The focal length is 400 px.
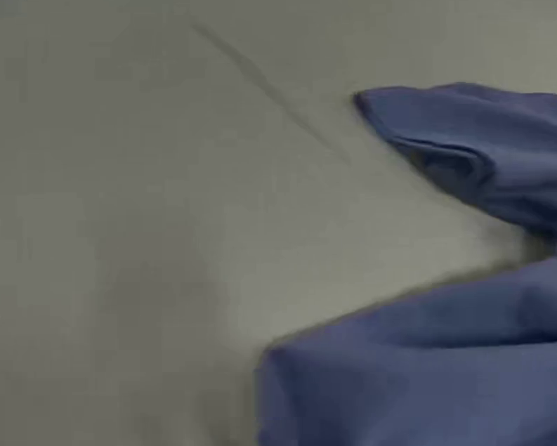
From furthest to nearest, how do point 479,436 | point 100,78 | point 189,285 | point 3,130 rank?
1. point 100,78
2. point 3,130
3. point 189,285
4. point 479,436

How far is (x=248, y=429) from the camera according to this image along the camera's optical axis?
4.52 inches

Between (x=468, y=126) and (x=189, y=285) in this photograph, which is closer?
(x=189, y=285)

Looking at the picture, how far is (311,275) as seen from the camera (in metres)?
0.154

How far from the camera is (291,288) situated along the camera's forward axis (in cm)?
15.0

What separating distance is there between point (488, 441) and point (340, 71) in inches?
9.21

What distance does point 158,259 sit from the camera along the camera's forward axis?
0.154 meters

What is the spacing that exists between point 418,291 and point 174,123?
0.149 m

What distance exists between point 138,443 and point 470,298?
0.437 feet

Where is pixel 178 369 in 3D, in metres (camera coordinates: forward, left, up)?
(0.126, 0.035, -0.049)

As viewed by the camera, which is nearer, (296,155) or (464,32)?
(296,155)

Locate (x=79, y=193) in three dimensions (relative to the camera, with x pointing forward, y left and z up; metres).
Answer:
(0.175, 0.092, 0.018)

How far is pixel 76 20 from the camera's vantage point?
0.326 m

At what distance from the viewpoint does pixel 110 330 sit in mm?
133

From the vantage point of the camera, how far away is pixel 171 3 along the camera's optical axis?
34.3 cm

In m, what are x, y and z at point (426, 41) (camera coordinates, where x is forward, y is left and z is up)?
(0.325, -0.126, 0.170)

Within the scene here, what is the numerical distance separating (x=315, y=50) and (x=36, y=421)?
278mm

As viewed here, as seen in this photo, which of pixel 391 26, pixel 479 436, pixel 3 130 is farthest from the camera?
pixel 391 26

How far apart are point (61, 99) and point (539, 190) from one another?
10.96 inches

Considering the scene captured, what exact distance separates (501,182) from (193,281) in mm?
150

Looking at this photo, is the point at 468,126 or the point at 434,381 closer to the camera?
the point at 434,381

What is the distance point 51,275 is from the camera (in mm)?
146

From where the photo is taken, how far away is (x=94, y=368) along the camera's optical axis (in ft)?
0.405
